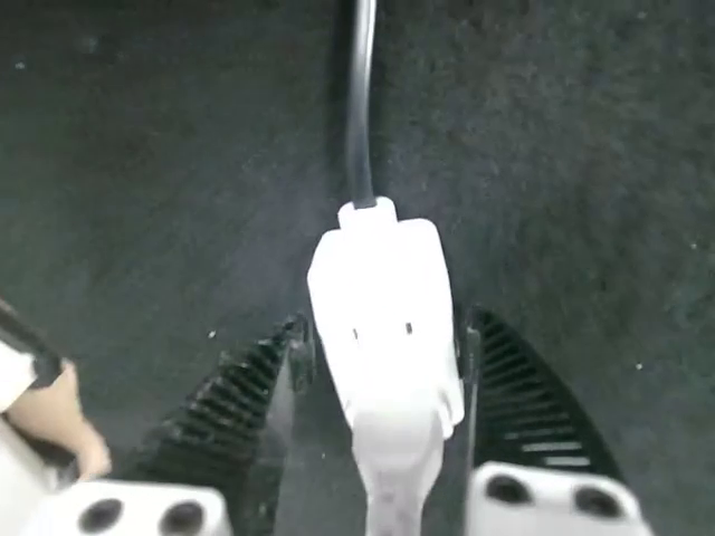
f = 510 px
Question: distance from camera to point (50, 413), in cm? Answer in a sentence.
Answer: As far as I can tell, point (50, 413) is 16.3 cm from the camera.

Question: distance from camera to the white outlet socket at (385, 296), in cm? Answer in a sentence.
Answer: As far as I can tell, the white outlet socket at (385, 296) is 11.6 cm from the camera.

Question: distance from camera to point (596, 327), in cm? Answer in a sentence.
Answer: As far as I can tell, point (596, 327) is 12.7 cm from the camera.

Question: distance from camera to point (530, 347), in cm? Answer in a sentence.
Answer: As far as I can tell, point (530, 347) is 11.2 cm from the camera.

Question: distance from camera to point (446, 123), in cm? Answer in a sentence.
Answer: As far as I can tell, point (446, 123) is 10.7 cm from the camera.

